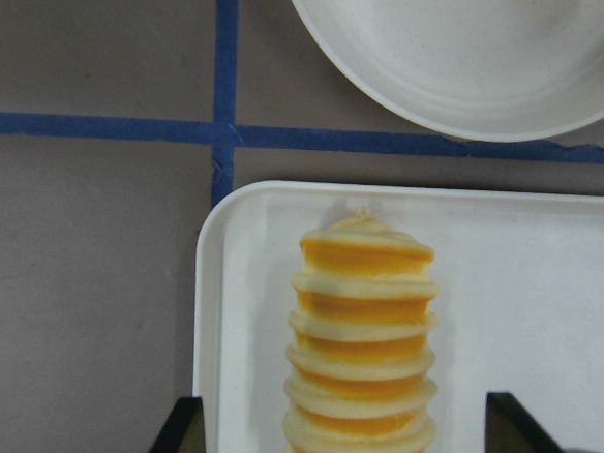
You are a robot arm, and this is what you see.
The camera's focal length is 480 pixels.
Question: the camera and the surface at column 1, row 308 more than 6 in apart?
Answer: yes

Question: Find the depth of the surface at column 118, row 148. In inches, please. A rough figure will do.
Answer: 9 in

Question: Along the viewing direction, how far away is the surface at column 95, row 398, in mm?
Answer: 236 mm

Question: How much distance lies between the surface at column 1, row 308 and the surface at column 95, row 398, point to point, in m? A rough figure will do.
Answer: 0.06 m

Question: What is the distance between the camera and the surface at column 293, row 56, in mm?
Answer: 223 mm

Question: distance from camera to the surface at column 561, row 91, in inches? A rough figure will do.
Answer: 9 in

